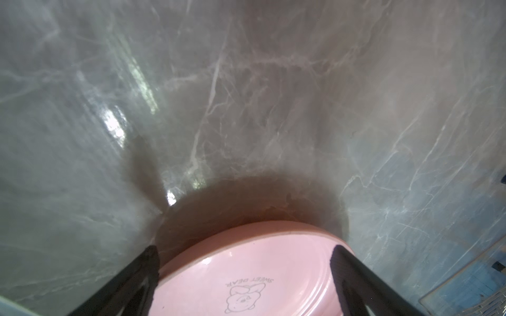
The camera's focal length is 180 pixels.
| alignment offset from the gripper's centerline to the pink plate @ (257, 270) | right: 1.0 centimetres / down: 6.1 centimetres |
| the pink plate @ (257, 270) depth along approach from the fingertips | 3.2 centimetres |
